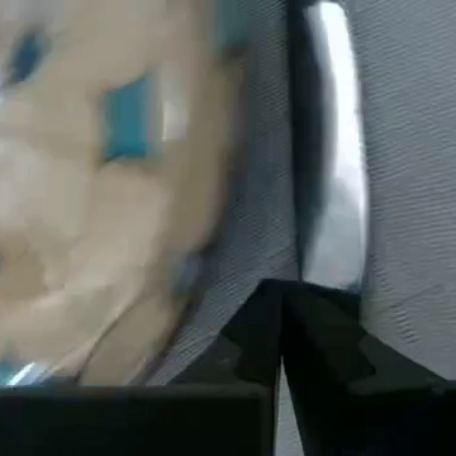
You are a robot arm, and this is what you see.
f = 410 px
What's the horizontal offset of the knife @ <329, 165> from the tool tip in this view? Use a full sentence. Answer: The lateral shift required before the jaws line up with the knife @ <329, 165> is 1.1 cm right.
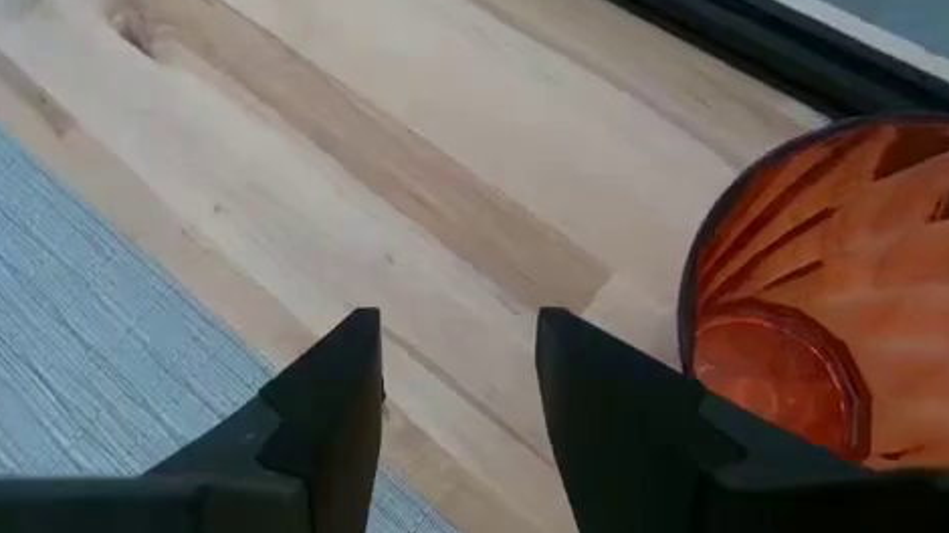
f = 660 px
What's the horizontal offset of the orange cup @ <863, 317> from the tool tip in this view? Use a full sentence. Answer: The lateral shift required before the jaws line up with the orange cup @ <863, 317> is 12.5 cm right.
